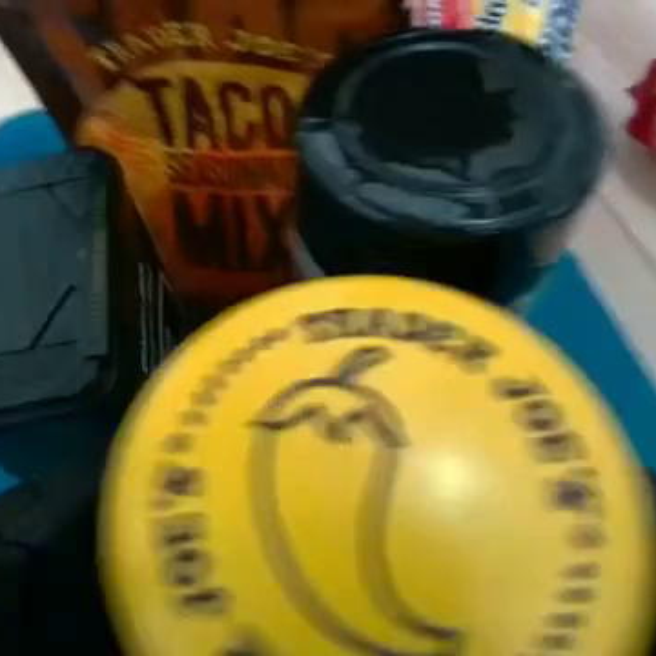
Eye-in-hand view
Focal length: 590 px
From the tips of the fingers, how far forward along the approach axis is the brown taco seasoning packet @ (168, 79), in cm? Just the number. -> 2.5
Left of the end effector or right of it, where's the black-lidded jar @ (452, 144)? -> right
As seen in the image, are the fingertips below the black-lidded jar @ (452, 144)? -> yes
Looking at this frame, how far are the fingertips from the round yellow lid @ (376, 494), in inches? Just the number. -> 2.2
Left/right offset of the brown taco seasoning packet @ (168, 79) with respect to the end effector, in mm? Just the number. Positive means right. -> -32
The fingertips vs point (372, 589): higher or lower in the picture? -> higher
